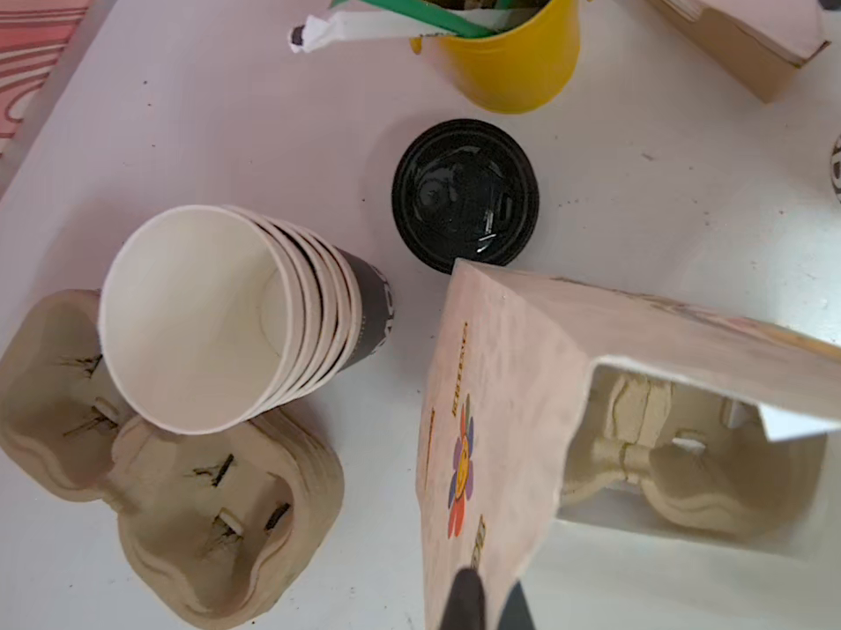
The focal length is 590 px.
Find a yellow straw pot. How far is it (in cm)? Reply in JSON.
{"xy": [509, 70], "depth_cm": 33.9}
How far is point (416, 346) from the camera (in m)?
0.41
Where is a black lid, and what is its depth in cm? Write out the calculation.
Pixel: (463, 191)
Edge pixels: (392, 204), (536, 183)
Span in the image = √((536 − 392)² + (204 − 183)²) = 146 px
True span ≈ 9.1 cm
Distance from the camera = focal length × true span ÷ span in the image = 590 × 9.1 ÷ 146 = 36.8 cm
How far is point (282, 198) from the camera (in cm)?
43.3
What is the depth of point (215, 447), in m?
0.36
